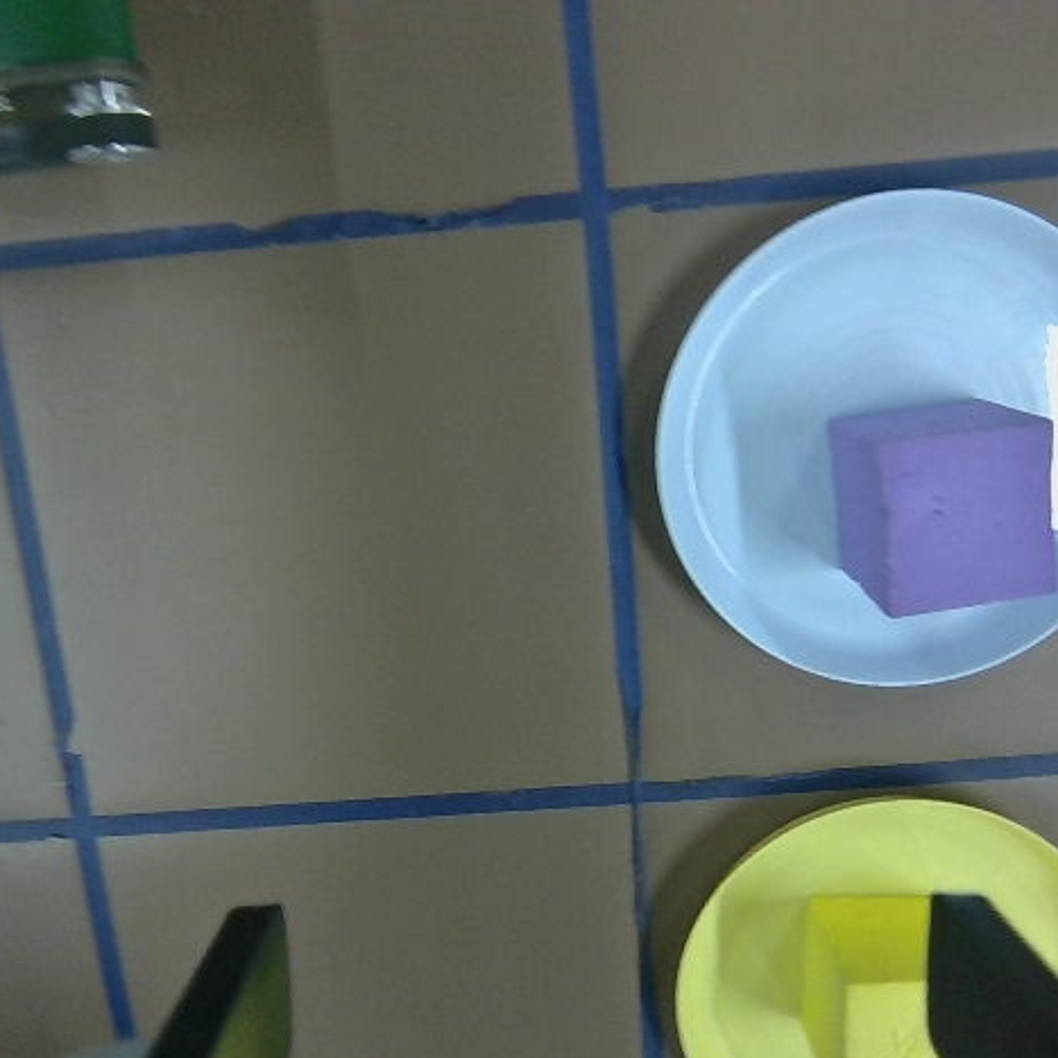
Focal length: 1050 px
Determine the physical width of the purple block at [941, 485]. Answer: 3 inches
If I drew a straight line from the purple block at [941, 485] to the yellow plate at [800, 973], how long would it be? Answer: 9 inches
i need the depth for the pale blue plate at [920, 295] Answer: 16 inches
